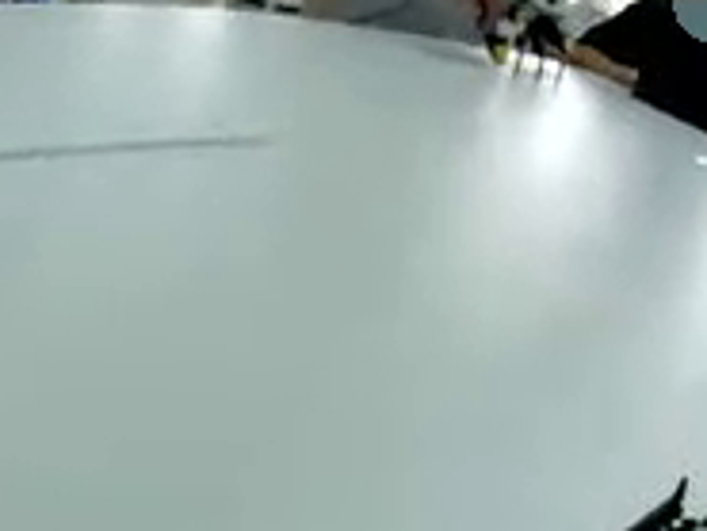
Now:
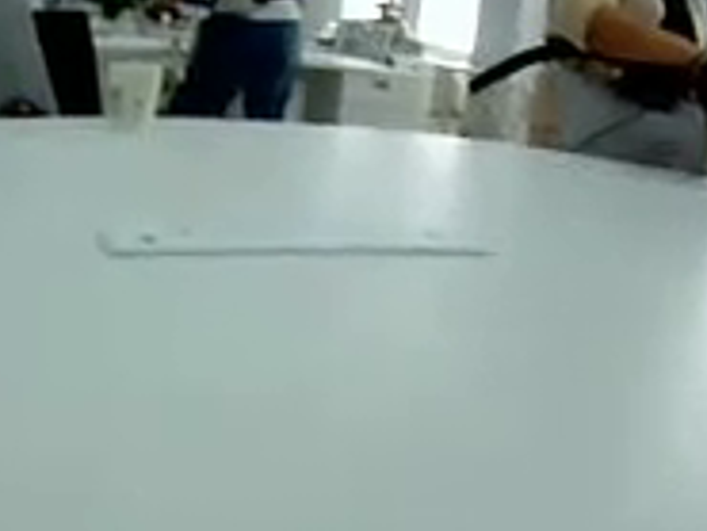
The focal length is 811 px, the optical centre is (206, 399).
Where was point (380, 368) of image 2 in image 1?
[181, 268]
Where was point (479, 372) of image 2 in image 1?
[271, 266]
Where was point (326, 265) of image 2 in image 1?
[119, 161]
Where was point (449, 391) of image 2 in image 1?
[245, 287]
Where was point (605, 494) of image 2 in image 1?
[393, 379]
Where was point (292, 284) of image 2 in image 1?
[89, 185]
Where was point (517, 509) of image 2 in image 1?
[318, 398]
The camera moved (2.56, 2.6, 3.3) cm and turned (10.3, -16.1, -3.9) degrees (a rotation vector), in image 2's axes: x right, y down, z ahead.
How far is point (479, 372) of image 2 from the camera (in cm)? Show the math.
Same point in image 1: (271, 266)
Lens distortion: too large to triangulate
Depth ≈ 41.2 cm
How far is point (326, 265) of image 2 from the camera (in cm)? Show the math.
Same point in image 1: (119, 161)
Lens distortion: too large to triangulate
Depth ≈ 55.4 cm
